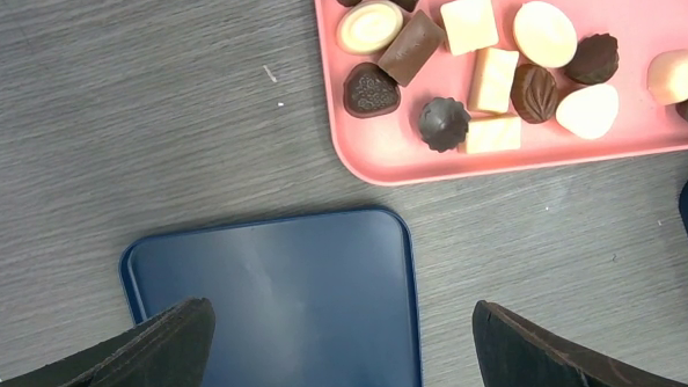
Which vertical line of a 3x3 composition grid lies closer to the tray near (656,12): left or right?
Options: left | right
right
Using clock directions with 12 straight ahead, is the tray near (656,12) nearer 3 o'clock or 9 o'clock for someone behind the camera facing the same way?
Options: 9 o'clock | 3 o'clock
3 o'clock
